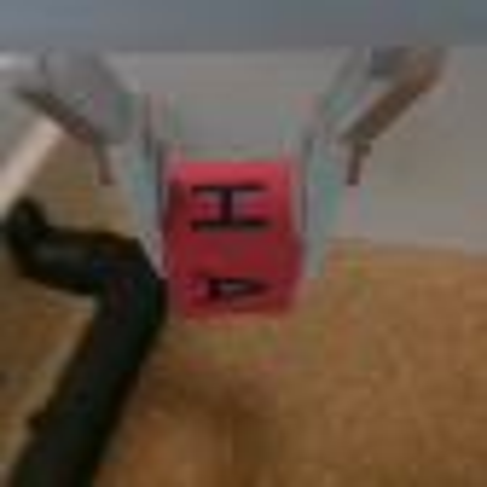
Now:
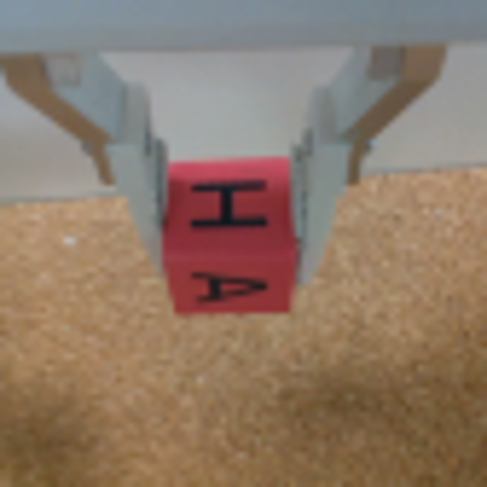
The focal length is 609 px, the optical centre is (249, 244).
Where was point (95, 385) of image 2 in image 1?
[275, 383]
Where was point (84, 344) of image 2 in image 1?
[268, 351]
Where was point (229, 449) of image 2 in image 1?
[365, 451]
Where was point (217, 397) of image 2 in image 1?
[360, 412]
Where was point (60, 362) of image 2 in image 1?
[252, 360]
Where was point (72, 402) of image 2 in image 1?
[258, 391]
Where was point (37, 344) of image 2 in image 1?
[236, 344]
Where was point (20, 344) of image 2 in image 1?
[224, 341]
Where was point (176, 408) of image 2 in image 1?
[330, 414]
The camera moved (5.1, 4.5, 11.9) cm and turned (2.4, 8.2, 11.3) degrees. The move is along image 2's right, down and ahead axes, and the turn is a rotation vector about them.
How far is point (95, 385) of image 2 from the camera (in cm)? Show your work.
Match in image 1: (275, 383)
Lens distortion: small
Corrected for the turn = (275, 383) rotated by (-2.4, -8.2, -11.3) degrees = (218, 411)
Shift in x = 218 - 95 = 123 px
Pixels from centre = 218 - 249 = -31 px
Depth = (focal length · move right - pixels from centre · move ahead) / shift = (609 · 5.1 - (-31) · 11.9) / 123 = (3105.9 - (-368.9)) / 123 = 3474.8 / 123 = 28.3 cm
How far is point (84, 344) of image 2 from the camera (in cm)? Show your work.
Match in image 1: (268, 351)
Lens distortion: small
Corrected for the turn = (268, 351) rotated by (-2.4, -8.2, -11.3) degrees = (204, 381)
Shift in x = 204 - 84 = 120 px
Pixels from centre = 204 - 249 = -45 px
Depth = (focal length · move right - pixels from centre · move ahead) / shift = (609 · 5.1 - (-45) · 11.9) / 120 = (3105.9 - (-535.5)) / 120 = 3641.4 / 120 = 30.3 cm
